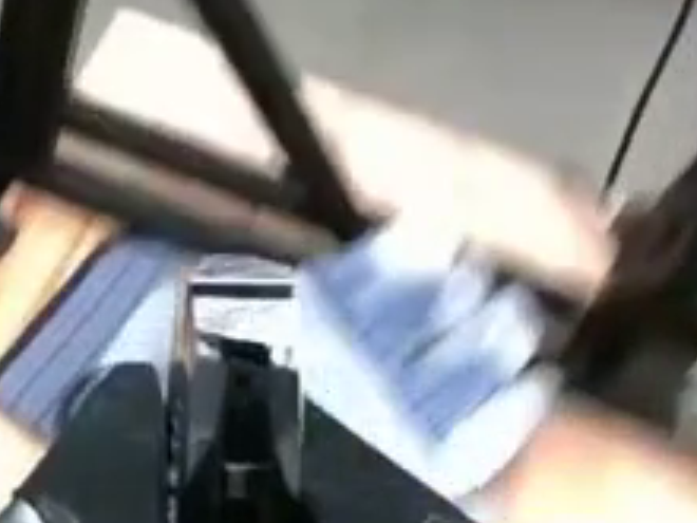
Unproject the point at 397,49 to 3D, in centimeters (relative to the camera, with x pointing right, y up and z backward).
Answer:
(8.6, 43.0, -213.1)

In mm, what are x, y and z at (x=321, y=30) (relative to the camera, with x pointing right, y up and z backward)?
(-63, 466, -2089)

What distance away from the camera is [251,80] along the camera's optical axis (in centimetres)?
50.1

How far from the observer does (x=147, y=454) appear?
81mm

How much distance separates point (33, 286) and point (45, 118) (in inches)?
3.67

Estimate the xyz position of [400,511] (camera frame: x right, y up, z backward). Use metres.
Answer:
(0.003, -0.018, -0.075)

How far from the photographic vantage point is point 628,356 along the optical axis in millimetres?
598

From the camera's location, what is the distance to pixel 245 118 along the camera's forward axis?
2.226 feet

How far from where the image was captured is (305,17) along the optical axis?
2.10 meters

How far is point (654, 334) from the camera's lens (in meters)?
0.58

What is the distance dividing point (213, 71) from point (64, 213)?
175 mm

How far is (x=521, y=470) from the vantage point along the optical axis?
0.58 m

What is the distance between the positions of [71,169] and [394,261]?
193 mm

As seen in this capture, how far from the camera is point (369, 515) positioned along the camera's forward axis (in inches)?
2.92

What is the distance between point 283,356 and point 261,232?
1.693ft

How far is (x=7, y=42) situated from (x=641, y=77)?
2003mm

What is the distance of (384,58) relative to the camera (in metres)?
2.09
